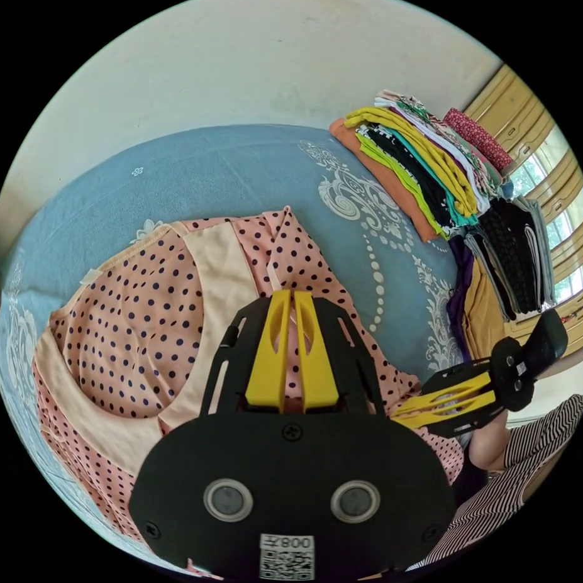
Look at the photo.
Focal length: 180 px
Could you estimate how far pixel (405, 266) is from the camera (metres)? Leave out the unit.
Answer:
0.319
What distance is pixel (419, 365) from the camera at (metres)? Leave out the unit.
Answer:
0.246
Depth of pixel (148, 398) from the viewer (metres)? Leave out the unit.
Answer:
0.127
